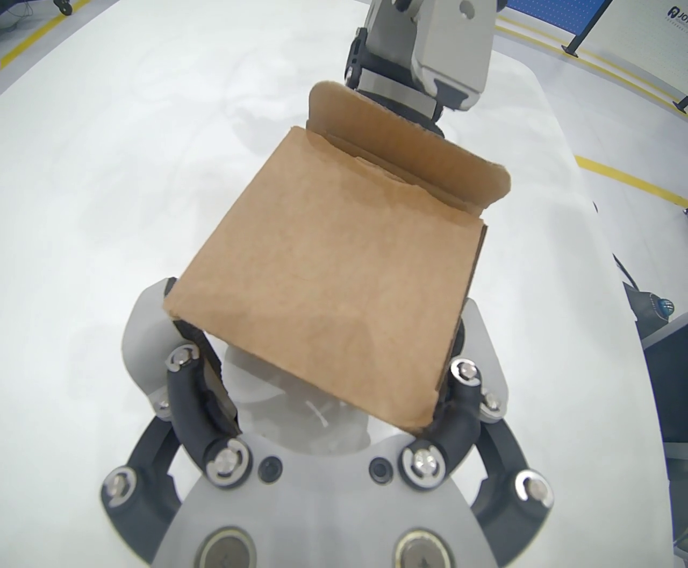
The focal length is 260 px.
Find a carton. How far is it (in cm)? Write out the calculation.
Pixel: (332, 269)
Edges: (242, 193), (463, 302)
Size in pixels = √((463 - 242)² + (302 - 193)²) = 246 px
True size ≈ 8.3 cm
Distance from the camera = focal length × true size / size in pixels = 260 × 8.3 / 246 = 8.8 cm
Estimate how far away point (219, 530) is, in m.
0.049
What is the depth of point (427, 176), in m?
0.094
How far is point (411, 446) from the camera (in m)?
0.061
